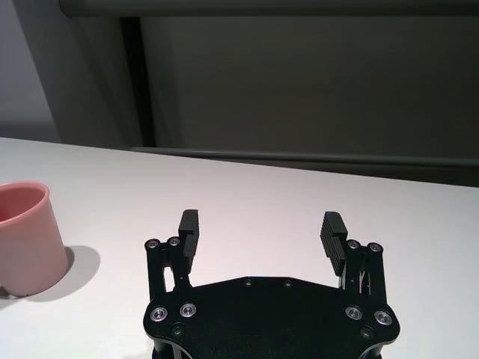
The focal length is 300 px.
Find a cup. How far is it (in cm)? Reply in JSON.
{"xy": [22, 239], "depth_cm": 23.0}
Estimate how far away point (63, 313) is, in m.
0.243
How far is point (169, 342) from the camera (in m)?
0.094
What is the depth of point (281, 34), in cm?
78.5
